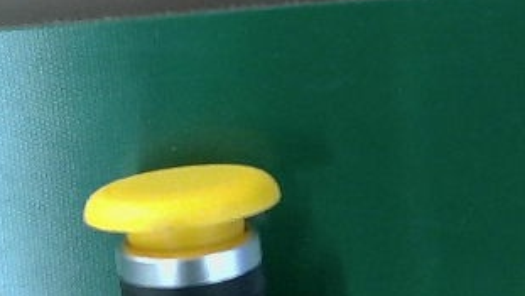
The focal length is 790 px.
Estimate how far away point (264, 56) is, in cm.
17.3
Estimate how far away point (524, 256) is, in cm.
17.3
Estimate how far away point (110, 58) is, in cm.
17.6
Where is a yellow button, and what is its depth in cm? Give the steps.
Position in the image: (179, 210)
Edges: (88, 223), (279, 199)
Apparent size = sqrt((279 - 88)^2 + (223 - 199)^2) = 193 px
Real size ≈ 4.0 cm
Depth = focal length * real size / apparent size = 790 * 4.0 / 193 = 16.4 cm
